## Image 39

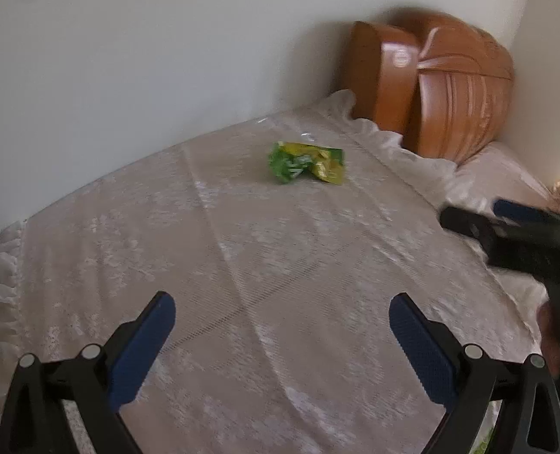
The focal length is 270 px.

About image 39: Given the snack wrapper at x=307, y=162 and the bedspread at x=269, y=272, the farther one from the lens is the snack wrapper.
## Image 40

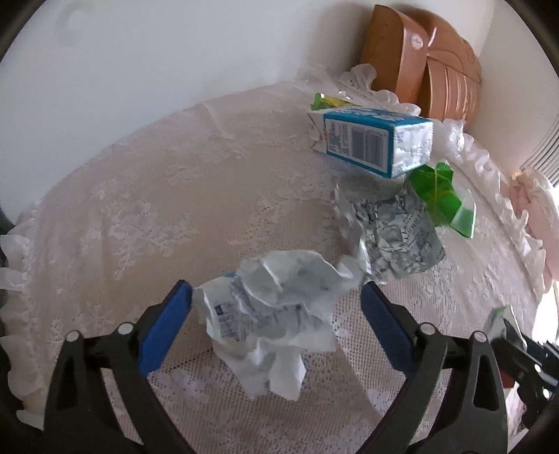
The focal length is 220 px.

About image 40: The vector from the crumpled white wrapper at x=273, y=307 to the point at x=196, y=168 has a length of 15.3 cm.
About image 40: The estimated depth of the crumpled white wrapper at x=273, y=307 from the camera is 10.0 cm.
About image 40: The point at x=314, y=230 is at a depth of 16.2 cm.
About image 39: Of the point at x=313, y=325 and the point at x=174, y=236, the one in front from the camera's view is the point at x=313, y=325.
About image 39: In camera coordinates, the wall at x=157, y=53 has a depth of 27.4 cm.
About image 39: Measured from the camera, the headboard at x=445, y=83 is 49.6 cm away.
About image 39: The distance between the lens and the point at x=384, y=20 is 40.1 cm.
